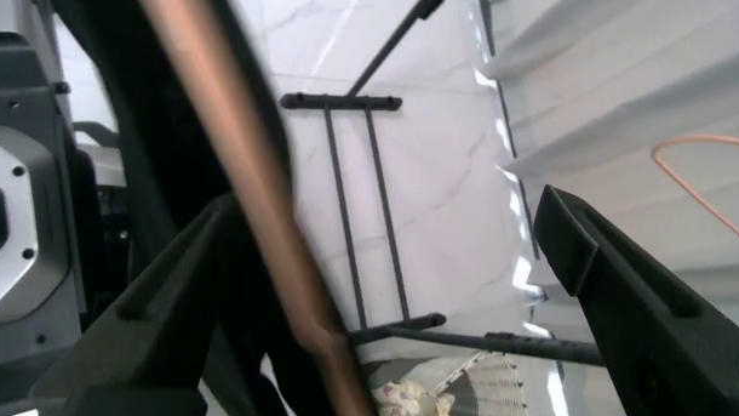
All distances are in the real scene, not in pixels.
What's the distance between the point at (554, 61) and the point at (361, 200)? Roughly is fine.
0.8 meters or so.

What's the distance between the point at (423, 278) and the point at (664, 141)? Roughly is fine.
0.8 meters or so.

What's the distance between the point at (413, 198) and the point at (318, 58)? Roughly is fine.
0.5 meters or so.

How far away from the viewer does the point at (318, 58) sit? Roughly is fine.
1.3 meters or so.

Distance of the point at (423, 278) from the lens? Roughly is fine.
About 1.3 meters from the camera.

